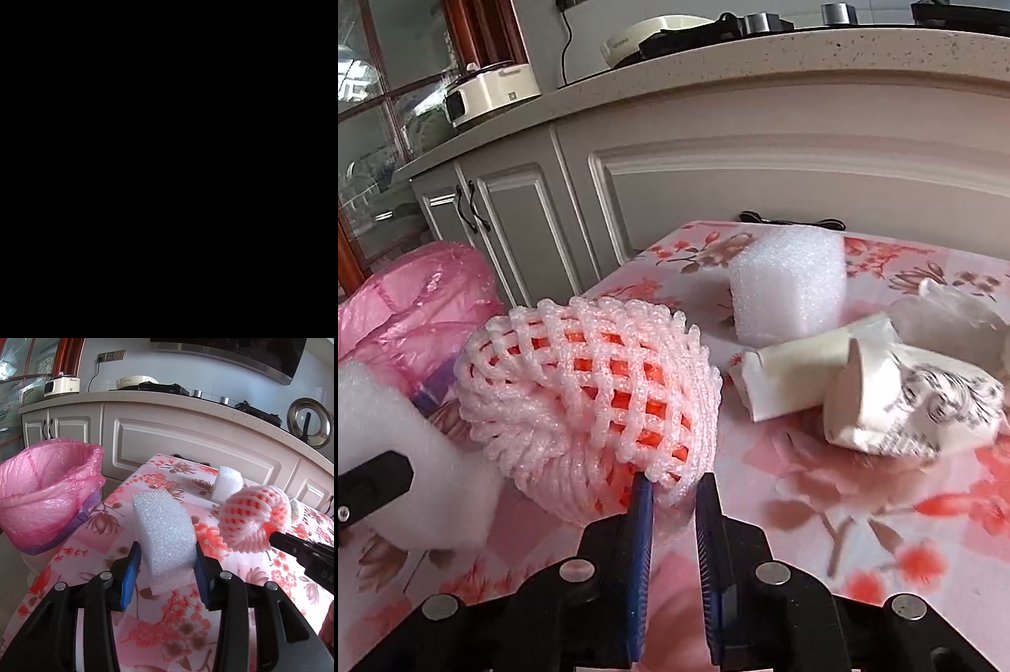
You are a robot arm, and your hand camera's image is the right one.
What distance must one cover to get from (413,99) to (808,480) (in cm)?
163.6

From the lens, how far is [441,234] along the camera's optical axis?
1.130 m

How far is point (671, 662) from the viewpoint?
13.2 centimetres

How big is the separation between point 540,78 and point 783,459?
158.4 cm

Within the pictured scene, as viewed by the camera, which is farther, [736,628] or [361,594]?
[361,594]

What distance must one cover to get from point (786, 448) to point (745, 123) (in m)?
0.370

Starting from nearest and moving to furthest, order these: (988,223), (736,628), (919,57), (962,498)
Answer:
(736,628)
(962,498)
(919,57)
(988,223)

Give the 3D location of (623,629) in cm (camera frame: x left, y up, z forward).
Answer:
(0.9, -4.9, 6.2)

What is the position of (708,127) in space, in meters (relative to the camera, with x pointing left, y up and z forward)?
(-0.039, 0.243, 0.470)

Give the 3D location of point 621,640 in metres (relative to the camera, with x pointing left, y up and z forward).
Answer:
(0.009, -0.050, 0.060)

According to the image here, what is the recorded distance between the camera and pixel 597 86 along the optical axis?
491 millimetres

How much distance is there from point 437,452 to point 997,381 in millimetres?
247

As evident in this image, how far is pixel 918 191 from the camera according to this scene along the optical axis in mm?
364

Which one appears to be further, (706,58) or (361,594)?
(706,58)

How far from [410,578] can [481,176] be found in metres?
0.846

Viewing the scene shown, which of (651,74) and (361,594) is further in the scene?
(651,74)

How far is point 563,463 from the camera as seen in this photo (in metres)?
0.117

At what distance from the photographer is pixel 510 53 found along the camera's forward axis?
126.7cm

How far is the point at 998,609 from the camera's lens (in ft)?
0.360

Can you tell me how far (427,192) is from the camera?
3.419 feet

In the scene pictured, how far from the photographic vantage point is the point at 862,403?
163mm

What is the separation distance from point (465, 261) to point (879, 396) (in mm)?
325

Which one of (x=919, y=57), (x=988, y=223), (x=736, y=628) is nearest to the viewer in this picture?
(x=736, y=628)
